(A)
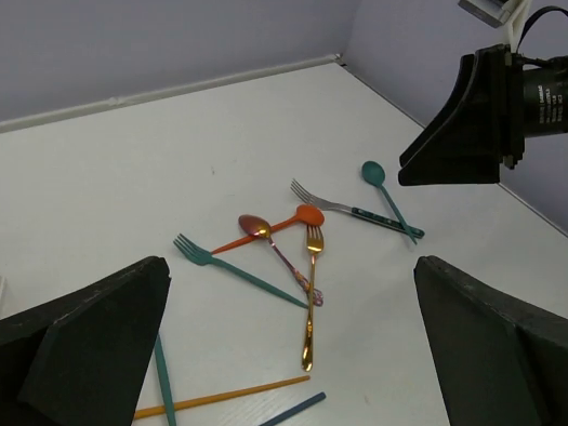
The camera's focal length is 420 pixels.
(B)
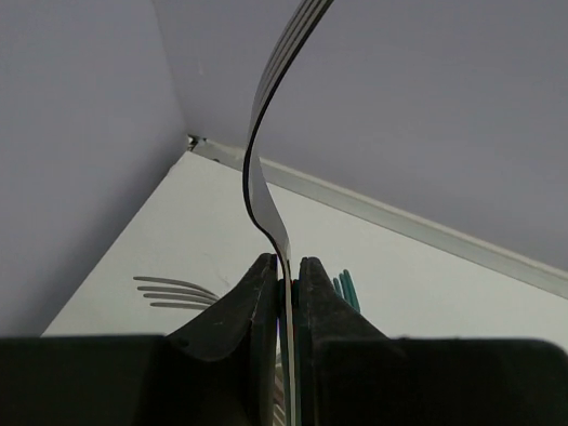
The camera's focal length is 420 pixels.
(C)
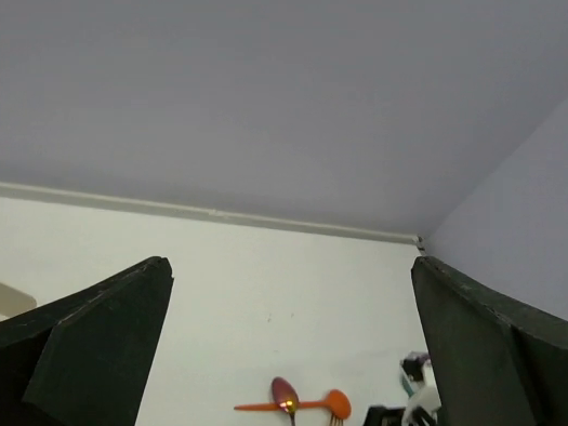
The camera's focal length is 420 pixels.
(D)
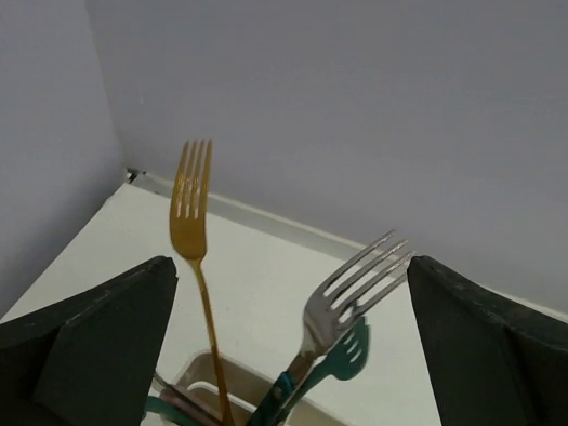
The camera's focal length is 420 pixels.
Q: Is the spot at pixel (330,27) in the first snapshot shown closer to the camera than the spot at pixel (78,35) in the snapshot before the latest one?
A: no
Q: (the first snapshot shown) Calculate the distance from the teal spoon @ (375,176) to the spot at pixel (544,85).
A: 0.382 m
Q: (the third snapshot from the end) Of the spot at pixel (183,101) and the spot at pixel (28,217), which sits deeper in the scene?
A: the spot at pixel (183,101)
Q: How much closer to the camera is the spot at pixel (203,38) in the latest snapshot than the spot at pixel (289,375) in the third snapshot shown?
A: 0.208 m
